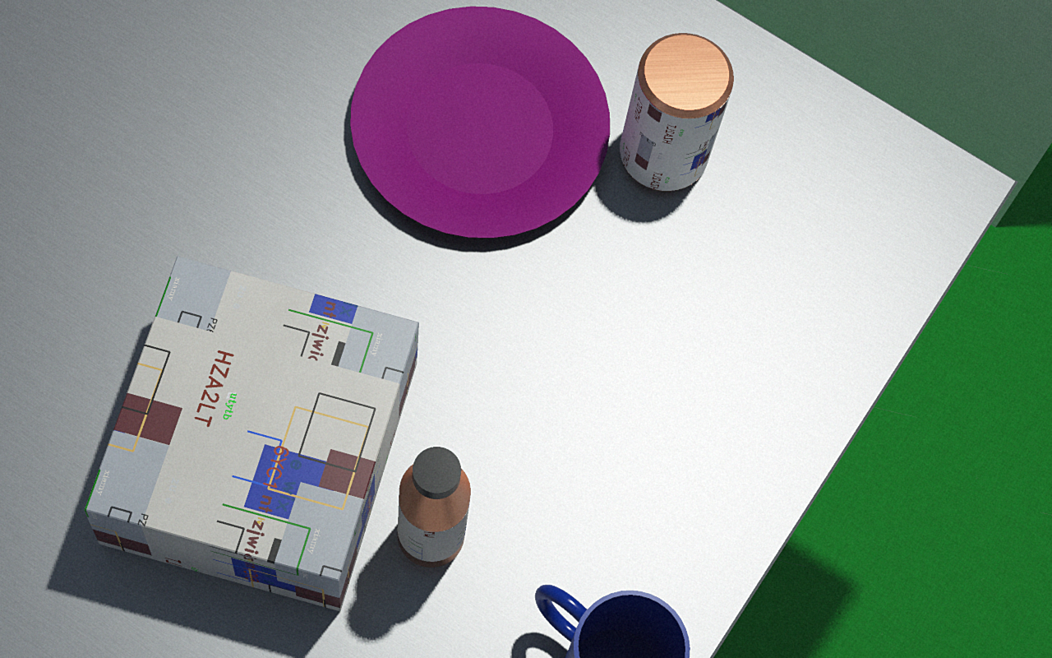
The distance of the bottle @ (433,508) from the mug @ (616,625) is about seventeen centimetres.
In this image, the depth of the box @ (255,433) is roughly one hundred thirty-three centimetres.
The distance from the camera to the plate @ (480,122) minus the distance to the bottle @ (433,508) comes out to twenty-three centimetres.
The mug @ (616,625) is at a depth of one hundred thirty-seven centimetres.
